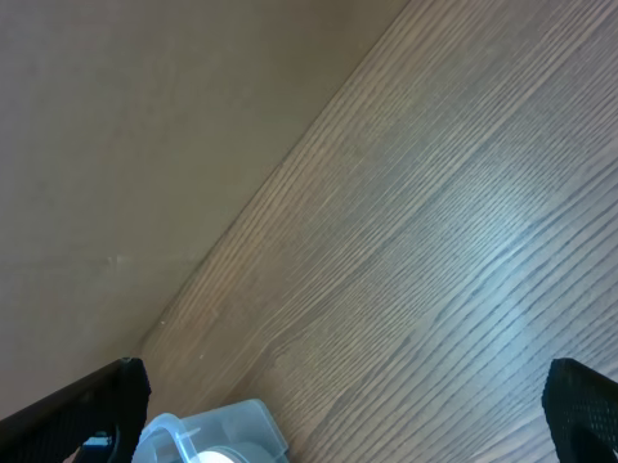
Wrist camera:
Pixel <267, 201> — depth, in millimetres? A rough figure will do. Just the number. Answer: 526
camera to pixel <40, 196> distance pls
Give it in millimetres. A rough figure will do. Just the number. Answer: 363
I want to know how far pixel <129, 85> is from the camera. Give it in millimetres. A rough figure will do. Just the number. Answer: 334
